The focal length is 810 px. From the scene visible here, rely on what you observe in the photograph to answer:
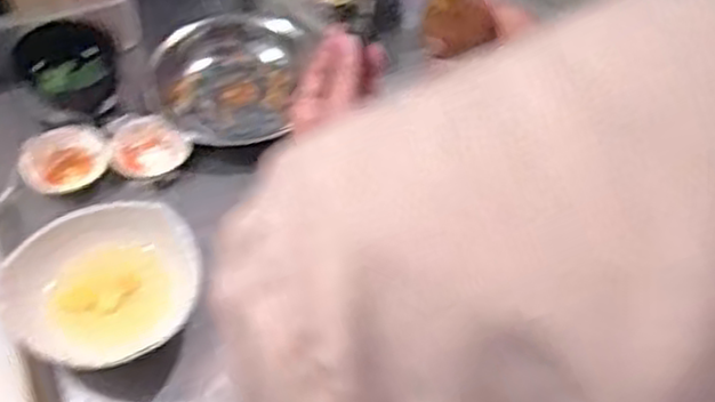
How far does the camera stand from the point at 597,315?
181 mm

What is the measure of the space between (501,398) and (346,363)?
0.040m

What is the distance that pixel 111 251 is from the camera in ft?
2.173

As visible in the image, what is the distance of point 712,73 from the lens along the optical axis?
0.180 metres

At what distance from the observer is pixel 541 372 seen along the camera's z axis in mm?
188

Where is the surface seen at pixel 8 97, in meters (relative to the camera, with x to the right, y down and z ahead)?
(-0.336, -0.098, 0.790)

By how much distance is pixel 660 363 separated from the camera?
181mm

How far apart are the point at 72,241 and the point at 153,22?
1.138 feet

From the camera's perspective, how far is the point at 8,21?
0.758 m

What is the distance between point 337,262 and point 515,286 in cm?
4.5

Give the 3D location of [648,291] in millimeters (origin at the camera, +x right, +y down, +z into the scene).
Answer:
(64, 20, 179)

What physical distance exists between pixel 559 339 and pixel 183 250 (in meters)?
0.515

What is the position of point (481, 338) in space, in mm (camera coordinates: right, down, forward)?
(29, 32, 189)

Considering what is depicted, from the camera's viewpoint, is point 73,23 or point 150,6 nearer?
point 73,23

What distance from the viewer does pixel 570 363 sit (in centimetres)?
18.5

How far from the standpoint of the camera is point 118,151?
754 millimetres

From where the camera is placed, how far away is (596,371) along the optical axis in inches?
7.24

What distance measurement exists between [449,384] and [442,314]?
0.81 inches
